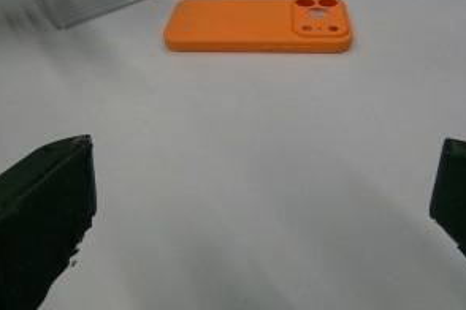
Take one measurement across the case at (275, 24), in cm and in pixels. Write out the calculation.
Real span ≈ 15.3 cm
Endpoints: (167, 24), (351, 24)
Span in pixels = 351 - 167 = 184 px
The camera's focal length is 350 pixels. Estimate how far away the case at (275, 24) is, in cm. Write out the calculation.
Depth = focal length × real span / span in pixels = 350 × 15.3 / 184 = 29.1 cm
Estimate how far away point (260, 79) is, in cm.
25.6
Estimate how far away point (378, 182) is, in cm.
18.7
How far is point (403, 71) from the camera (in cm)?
24.9
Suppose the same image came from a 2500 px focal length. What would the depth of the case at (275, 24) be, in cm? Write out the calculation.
Depth = focal length × real span / span in pixels = 2500 × 15.3 / 184 = 207.9 cm
